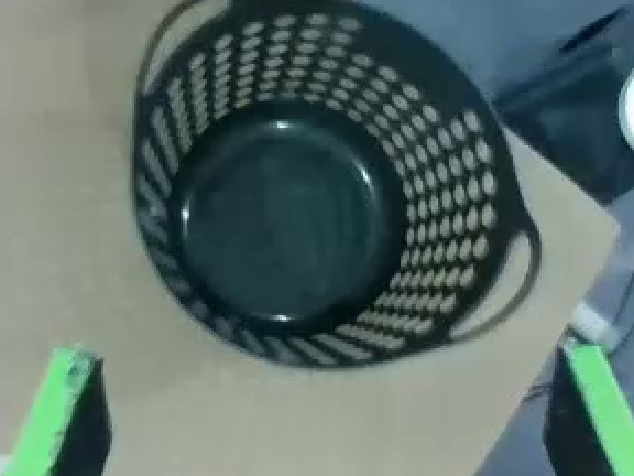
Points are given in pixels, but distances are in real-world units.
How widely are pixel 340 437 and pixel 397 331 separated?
0.160 m

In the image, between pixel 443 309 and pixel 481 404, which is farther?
pixel 481 404

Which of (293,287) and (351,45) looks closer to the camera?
(351,45)

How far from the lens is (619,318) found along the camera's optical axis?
174.3cm

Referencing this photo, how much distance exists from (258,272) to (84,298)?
5.87 inches

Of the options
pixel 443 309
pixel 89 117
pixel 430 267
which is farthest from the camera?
pixel 89 117

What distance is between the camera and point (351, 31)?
54.9 centimetres

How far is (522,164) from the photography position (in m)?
0.747

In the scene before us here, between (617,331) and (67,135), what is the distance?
1437 millimetres

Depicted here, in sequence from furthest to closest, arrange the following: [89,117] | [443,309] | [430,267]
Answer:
[89,117] → [430,267] → [443,309]

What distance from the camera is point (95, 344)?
0.644m

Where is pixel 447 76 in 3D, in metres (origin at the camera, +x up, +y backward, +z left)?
(0.113, -0.549, -0.093)

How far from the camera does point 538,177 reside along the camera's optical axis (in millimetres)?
747

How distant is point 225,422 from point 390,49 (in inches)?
13.08

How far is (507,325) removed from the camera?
71.8 cm

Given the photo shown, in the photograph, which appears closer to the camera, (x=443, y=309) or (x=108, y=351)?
(x=443, y=309)

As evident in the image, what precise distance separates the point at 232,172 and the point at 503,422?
1.090 ft

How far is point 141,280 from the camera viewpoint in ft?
2.161

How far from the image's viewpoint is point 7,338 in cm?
63.0

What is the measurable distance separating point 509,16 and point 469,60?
165 millimetres

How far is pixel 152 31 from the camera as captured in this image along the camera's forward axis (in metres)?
0.685

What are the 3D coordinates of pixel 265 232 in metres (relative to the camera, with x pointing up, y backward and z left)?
(0.004, -0.683, 0.044)

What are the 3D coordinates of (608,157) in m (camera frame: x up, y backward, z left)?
(0.152, -1.510, -0.582)
